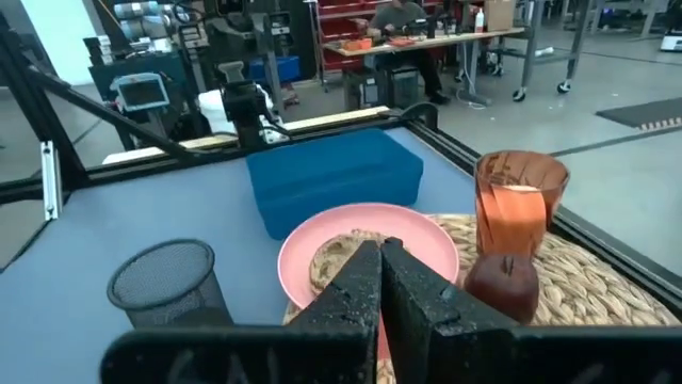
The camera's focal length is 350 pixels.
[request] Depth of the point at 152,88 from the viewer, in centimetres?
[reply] 247.9 cm
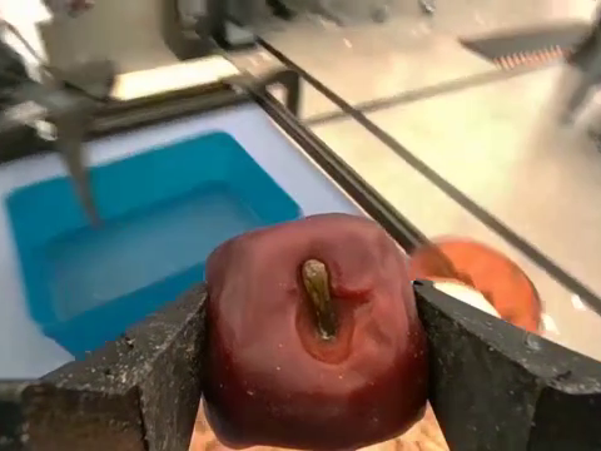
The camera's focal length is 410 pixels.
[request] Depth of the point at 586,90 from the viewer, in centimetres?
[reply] 230.0 cm
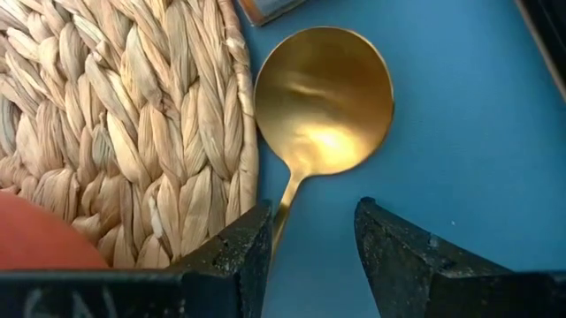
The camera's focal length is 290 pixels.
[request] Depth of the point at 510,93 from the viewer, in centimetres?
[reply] 9.4 cm
